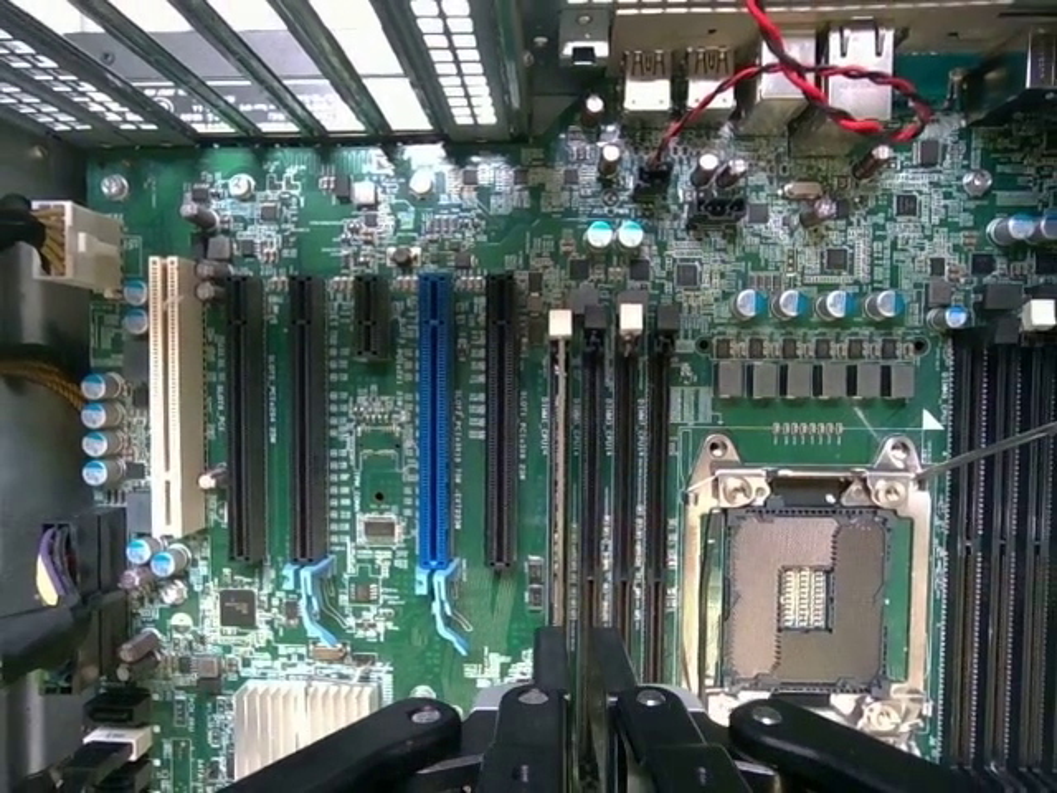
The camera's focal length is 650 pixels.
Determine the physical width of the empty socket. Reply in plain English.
Around 1.9 in, I'd say.

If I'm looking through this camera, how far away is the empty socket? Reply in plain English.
The depth is 8.0 in.

